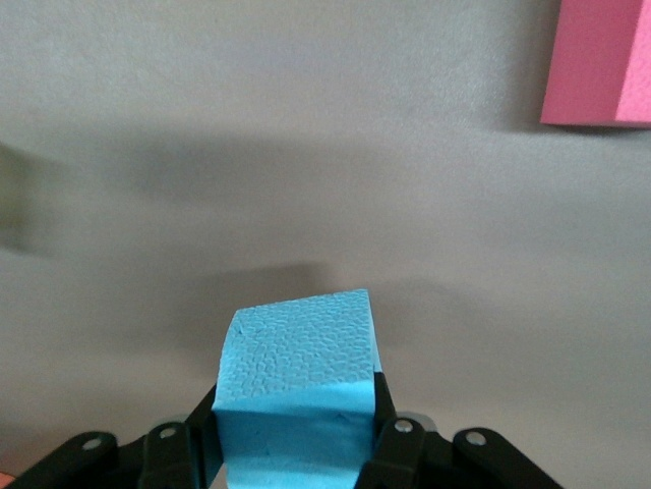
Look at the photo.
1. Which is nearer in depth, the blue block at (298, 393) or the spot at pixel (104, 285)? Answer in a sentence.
The blue block at (298, 393) sits closer.
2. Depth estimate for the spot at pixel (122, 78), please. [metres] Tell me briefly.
0.202 m from the camera.
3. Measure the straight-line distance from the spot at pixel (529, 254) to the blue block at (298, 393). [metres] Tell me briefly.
About 0.154 m.
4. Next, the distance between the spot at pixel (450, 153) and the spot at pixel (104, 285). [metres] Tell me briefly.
roughly 0.214 m
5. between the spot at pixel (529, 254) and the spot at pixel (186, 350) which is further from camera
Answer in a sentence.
The more distant is the spot at pixel (186, 350).
